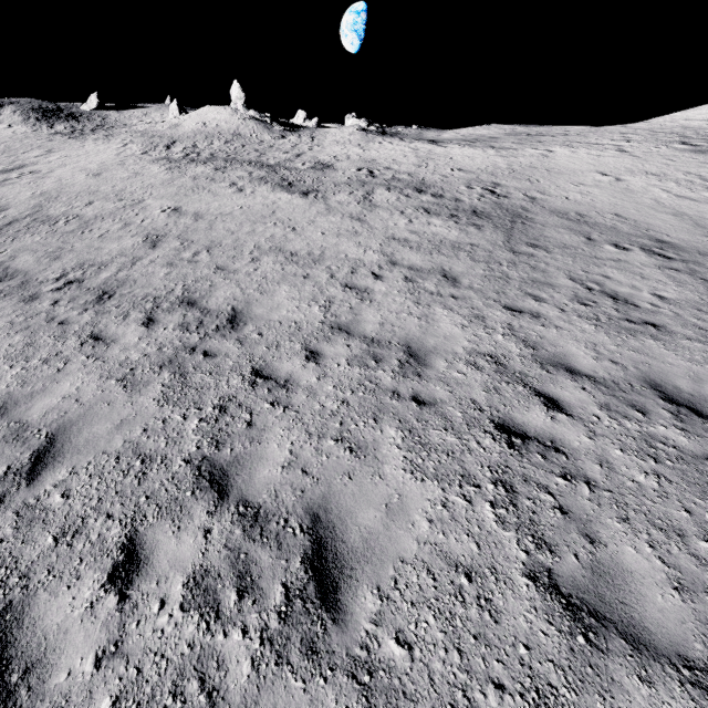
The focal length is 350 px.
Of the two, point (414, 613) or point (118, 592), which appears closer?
point (414, 613)

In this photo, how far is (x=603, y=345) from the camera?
688 cm

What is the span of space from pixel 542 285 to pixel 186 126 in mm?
45392

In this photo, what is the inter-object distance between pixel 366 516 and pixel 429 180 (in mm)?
19894

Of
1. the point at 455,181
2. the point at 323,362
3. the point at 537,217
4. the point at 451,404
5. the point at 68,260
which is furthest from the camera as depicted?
the point at 455,181

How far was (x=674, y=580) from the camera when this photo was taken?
3.30m

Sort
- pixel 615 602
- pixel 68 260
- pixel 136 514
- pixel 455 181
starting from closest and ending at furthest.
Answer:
pixel 615 602, pixel 136 514, pixel 68 260, pixel 455 181

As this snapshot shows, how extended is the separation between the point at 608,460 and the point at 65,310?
37.3 ft

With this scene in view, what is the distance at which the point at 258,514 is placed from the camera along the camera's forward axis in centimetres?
396

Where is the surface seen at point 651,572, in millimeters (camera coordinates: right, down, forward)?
(2825, 2078, 3367)

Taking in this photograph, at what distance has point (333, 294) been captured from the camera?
9031 mm

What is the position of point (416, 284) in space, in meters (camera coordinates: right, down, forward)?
(1.67, -1.84, 9.44)

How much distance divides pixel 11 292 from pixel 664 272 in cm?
1804

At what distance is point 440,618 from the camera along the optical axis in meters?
3.08

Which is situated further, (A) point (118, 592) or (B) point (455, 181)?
(B) point (455, 181)

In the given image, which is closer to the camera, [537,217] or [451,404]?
[451,404]

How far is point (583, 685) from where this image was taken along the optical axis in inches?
106

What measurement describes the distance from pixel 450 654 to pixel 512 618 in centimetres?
64

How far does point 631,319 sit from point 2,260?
1850cm

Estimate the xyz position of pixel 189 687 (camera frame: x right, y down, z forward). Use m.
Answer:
(-1.27, 2.58, 2.74)

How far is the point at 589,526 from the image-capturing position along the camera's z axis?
377cm

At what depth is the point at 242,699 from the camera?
2.67 meters

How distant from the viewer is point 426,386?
231 inches
